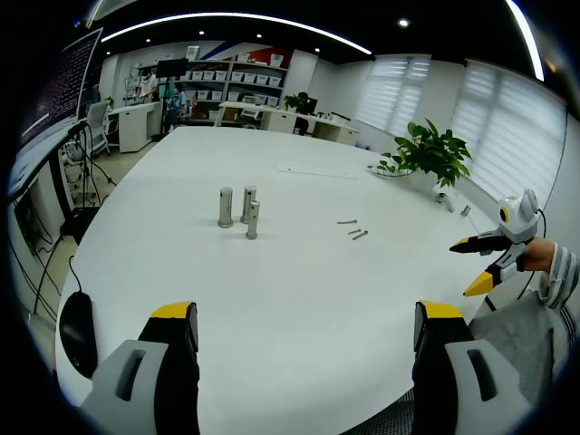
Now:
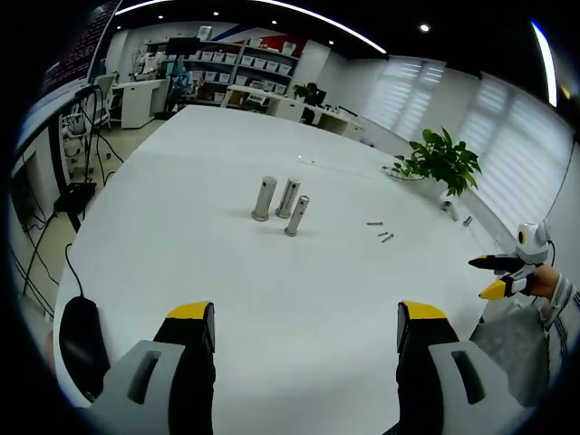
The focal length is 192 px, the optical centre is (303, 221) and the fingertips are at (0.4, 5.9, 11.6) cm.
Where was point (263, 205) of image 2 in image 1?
[225, 213]
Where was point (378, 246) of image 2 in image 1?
[348, 244]
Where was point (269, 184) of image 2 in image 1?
[225, 194]
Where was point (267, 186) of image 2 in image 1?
[224, 196]
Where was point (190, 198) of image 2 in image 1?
[170, 211]
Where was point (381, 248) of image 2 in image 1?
[351, 246]
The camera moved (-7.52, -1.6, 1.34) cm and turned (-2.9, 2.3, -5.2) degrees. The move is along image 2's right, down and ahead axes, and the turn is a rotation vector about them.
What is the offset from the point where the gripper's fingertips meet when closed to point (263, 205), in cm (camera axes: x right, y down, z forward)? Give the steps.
In image 1: (225, 213)
Lens distortion: too large to triangulate
Depth ≈ 27.1 cm
Right of the camera = (x − centre x) × depth ÷ focal length = (263 − 303) × 27.1 ÷ 192 = -5.6 cm
Down from the camera = (y − centre y) × depth ÷ focal length = (205 − 221) × 27.1 ÷ 192 = -2.3 cm
From the fingertips = (right, down, depth) − fingertips = (-5.6, -2.3, 27.1) − (0.4, 5.9, 11.6) = (-6.0, -8.2, 15.5) cm
Between the fingers? no
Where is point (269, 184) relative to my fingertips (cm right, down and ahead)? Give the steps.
In image 1: (225, 194)
Lens distortion: too large to triangulate
Depth ≈ 25.1 cm
Right of the camera ≈ -4.5 cm
Down from the camera ≈ -5.0 cm
From the fingertips = (right, down, depth) − fingertips = (-4.5, -5.0, 25.1) − (0.4, 5.9, 11.6) = (-4.9, -10.9, 13.5) cm
Between the fingers? no
